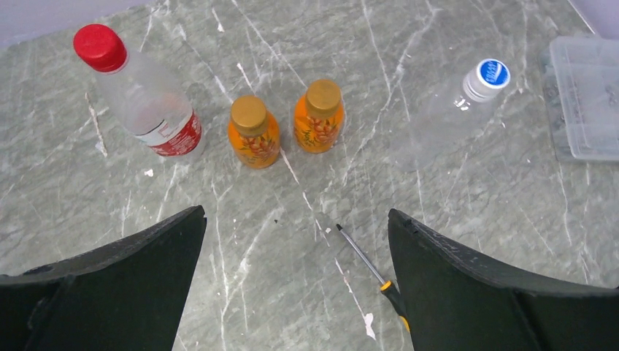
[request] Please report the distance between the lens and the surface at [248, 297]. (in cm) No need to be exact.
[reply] Approx. 41cm
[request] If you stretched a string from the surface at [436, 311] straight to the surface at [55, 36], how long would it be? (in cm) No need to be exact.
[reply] Approx. 62cm
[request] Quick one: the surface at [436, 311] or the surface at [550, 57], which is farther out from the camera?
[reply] The surface at [550, 57]
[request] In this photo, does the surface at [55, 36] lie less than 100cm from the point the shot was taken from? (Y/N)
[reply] Y
